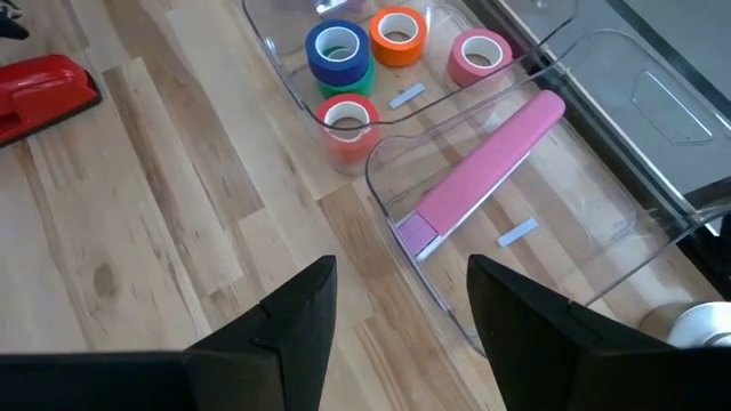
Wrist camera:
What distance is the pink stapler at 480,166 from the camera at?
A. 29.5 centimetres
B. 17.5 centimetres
A
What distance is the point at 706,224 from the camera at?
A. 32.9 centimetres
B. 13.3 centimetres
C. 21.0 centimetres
A
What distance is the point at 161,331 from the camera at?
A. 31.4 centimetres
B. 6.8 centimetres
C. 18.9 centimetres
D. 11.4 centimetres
A
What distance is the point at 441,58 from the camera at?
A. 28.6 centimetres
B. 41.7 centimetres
B
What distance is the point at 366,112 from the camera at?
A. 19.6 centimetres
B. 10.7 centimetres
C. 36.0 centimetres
C
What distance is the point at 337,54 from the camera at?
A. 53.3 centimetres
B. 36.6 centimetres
B
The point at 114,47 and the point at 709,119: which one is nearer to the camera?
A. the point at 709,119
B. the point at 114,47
A
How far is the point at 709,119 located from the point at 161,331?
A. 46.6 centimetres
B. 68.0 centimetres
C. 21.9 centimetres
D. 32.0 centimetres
A
